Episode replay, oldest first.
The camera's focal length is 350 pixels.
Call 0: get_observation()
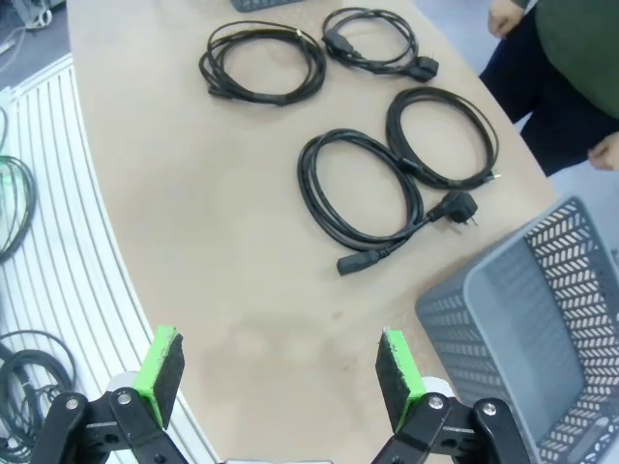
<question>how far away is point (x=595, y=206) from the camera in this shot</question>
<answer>Around 1.555 m.</answer>
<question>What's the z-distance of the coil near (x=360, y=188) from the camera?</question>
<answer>Around 0.423 m.</answer>
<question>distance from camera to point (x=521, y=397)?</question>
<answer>Around 0.375 m.</answer>
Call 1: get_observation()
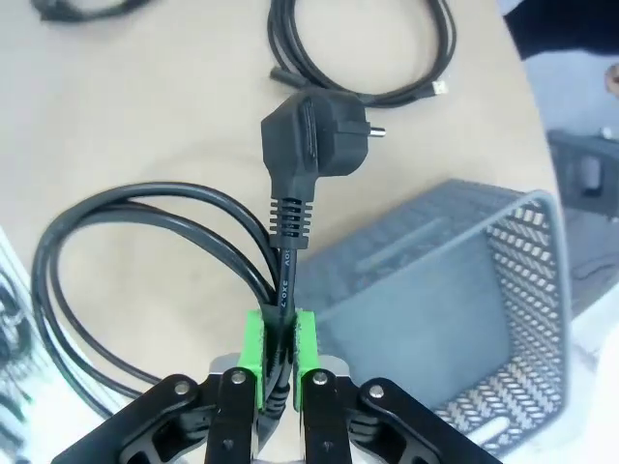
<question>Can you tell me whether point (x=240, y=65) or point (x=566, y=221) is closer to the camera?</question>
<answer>Point (x=240, y=65).</answer>
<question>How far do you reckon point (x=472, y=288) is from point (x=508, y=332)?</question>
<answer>Around 0.103 m.</answer>
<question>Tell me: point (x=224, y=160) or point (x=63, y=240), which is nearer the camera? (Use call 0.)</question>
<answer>Point (x=224, y=160).</answer>
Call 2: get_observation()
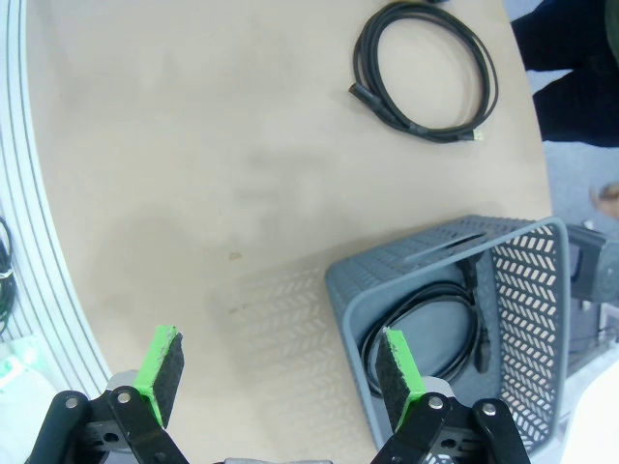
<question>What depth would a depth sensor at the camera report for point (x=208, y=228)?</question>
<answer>Around 0.340 m.</answer>
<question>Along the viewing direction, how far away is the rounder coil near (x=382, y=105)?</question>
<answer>Around 0.330 m.</answer>
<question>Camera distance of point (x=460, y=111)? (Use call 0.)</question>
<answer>Around 0.480 m.</answer>
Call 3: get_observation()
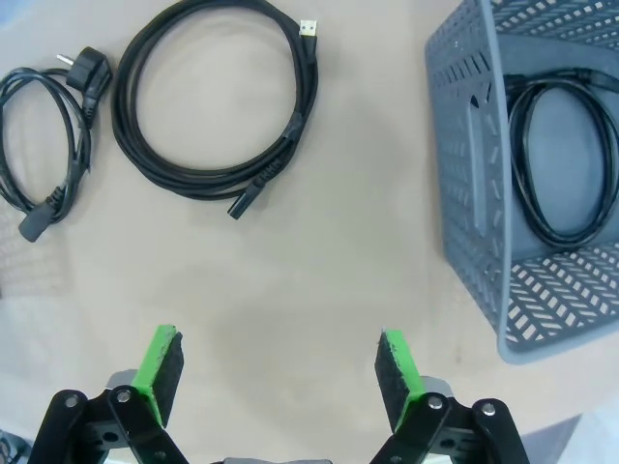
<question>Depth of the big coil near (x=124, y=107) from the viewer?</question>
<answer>Around 0.247 m.</answer>
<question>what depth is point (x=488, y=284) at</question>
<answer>Around 0.193 m.</answer>
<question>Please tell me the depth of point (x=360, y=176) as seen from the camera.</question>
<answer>Around 0.270 m.</answer>
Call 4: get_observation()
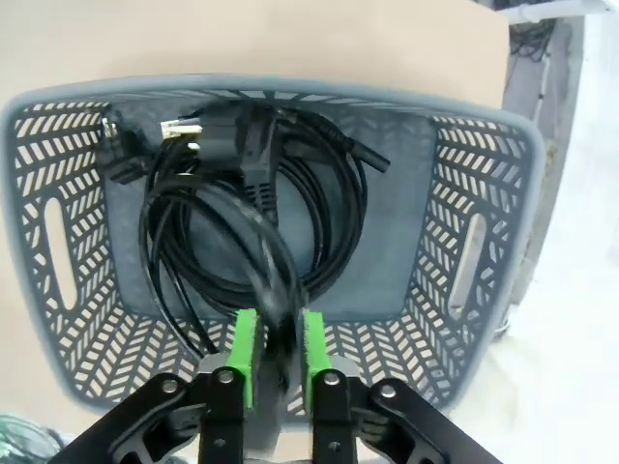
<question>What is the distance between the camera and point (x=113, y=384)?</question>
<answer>Around 0.231 m.</answer>
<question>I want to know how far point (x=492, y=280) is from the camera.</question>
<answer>Around 0.206 m.</answer>
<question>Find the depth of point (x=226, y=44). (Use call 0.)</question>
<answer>Around 0.448 m.</answer>
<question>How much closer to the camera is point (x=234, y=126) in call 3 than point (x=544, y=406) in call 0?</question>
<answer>0.115 m.</answer>
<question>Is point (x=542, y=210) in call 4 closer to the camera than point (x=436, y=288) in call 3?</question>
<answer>No.</answer>
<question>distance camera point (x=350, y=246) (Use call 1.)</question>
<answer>Around 0.307 m.</answer>
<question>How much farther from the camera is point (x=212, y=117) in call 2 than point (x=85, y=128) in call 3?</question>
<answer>0.085 m.</answer>
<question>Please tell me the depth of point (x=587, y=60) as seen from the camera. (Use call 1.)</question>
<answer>Around 1.111 m.</answer>
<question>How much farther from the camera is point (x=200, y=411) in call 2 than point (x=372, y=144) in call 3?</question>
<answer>0.109 m.</answer>
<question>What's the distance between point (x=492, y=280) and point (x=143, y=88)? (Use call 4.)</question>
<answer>Around 0.226 m.</answer>
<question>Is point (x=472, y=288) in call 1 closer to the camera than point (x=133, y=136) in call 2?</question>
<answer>No.</answer>
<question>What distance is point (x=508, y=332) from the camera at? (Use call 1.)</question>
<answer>Around 0.395 m.</answer>
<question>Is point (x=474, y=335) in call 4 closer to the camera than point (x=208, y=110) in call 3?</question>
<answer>Yes.</answer>
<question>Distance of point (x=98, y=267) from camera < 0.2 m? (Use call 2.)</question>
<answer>No.</answer>
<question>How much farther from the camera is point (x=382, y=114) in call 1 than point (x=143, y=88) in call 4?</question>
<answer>0.168 m.</answer>
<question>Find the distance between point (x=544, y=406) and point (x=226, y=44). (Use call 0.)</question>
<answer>Around 0.687 m.</answer>
